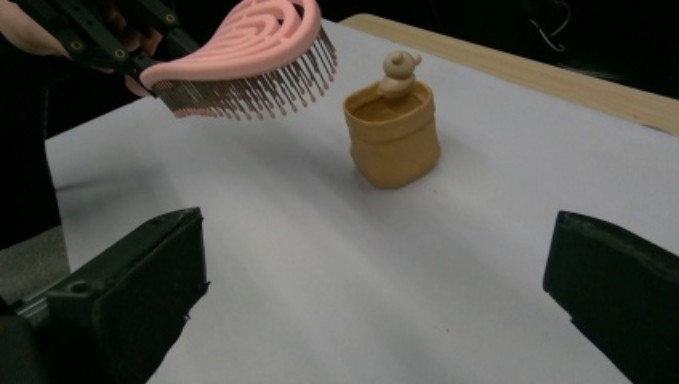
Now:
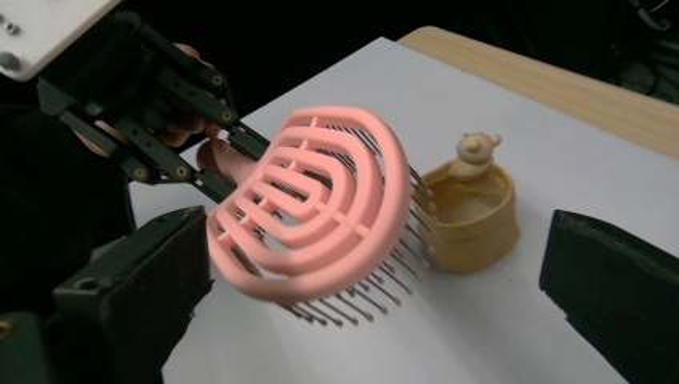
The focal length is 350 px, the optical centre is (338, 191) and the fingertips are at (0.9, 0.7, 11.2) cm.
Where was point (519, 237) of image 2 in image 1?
[441, 156]
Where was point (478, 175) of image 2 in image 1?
[402, 91]
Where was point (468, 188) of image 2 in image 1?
[394, 111]
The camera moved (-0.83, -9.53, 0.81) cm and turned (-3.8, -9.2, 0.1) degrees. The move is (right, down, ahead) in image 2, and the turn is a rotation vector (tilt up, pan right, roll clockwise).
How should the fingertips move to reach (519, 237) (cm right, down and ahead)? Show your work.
In image 1: (441, 156)
Lens distortion: small
Corrected for the turn = (441, 156) rotated by (3.8, 9.2, -0.1) degrees = (507, 129)
Disparity in y = 129 - 237 = -108 px
Pixels from centre = 129 - 191 = -62 px
Depth = (focal length * move down - pixels from centre * move ahead) / disparity = (350 * (-9.53) - (-62) * 0.81) / (-108) = (-3335.5 - (-50.22)) / (-108) = -3285.28 / (-108) = 30.4 cm
Right of the camera = (x - centre x) * depth / focal length = (519 - 338) * 30.4 / 350 = 15.7 cm
Down from the camera = (y - centre y) * depth / focal length = (237 - 191) * 30.4 / 350 = 4.0 cm
Offset = (right, down, depth) - fingertips = (15.7, 4.0, 30.4) - (0.9, 0.7, 11.2) = (14.8, 3.3, 19.2) cm
Between the fingers? no
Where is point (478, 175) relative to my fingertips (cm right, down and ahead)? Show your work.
In image 1: (402, 91)
Lens distortion: small
Corrected for the turn = (402, 91) rotated by (3.8, 9.2, -0.1) degrees = (464, 60)
Disparity in y = 60 - 175 = -115 px
Pixels from centre = 60 - 191 = -131 px
Depth = (focal length * move down - pixels from centre * move ahead) / disparity = (350 * (-9.53) - (-131) * 0.81) / (-115) = (-3335.5 - (-106.11)) / (-115) = -3229.39 / (-115) = 28.1 cm
Right of the camera = (x - centre x) * depth / focal length = (478 - 338) * 28.1 / 350 = 11.2 cm
Down from the camera = (y - centre y) * depth / focal length = (175 - 191) * 28.1 / 350 = -1.3 cm
Offset = (right, down, depth) - fingertips = (11.2, -1.3, 28.1) - (0.9, 0.7, 11.2) = (10.3, -2.0, 16.9) cm
Between the fingers? no
